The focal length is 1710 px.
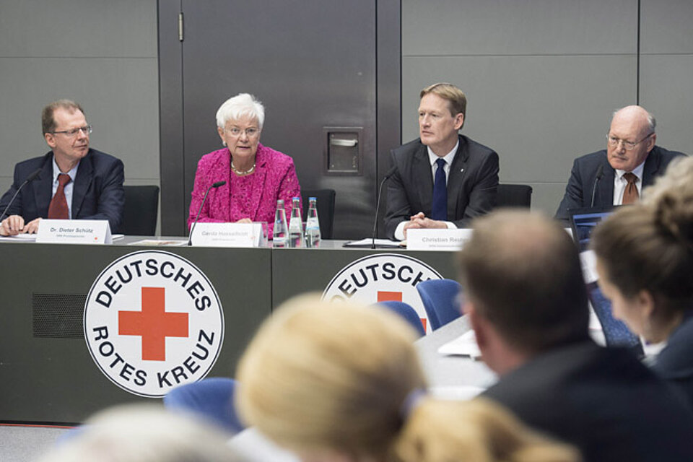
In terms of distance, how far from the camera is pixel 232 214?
29.5ft

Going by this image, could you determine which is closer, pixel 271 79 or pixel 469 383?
pixel 469 383

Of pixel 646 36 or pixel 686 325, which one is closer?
pixel 686 325

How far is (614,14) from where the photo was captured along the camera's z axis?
37.1 feet

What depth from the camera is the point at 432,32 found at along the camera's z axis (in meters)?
11.5

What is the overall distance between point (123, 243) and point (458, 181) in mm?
1992

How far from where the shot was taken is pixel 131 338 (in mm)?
7375

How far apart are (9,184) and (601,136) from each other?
4120mm

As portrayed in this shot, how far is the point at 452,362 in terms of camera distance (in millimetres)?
4277

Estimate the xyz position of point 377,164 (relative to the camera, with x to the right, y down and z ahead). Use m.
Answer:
(0.21, -0.45, 11.64)

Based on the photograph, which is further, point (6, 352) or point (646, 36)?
point (646, 36)

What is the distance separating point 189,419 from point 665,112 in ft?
33.8

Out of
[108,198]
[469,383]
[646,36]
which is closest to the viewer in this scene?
[469,383]

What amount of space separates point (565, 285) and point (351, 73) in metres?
9.31

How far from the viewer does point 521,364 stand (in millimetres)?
2443

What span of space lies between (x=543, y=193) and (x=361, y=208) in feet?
4.08

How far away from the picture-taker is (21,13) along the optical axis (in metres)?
11.9

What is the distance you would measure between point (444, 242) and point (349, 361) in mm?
5706

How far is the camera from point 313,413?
154cm

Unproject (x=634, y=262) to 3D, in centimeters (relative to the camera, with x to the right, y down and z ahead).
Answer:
(51, 6, 304)

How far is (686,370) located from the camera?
289cm

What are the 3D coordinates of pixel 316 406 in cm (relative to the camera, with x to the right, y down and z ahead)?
(-3, 16, 154)

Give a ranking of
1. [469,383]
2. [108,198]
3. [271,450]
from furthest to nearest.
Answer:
1. [108,198]
2. [469,383]
3. [271,450]
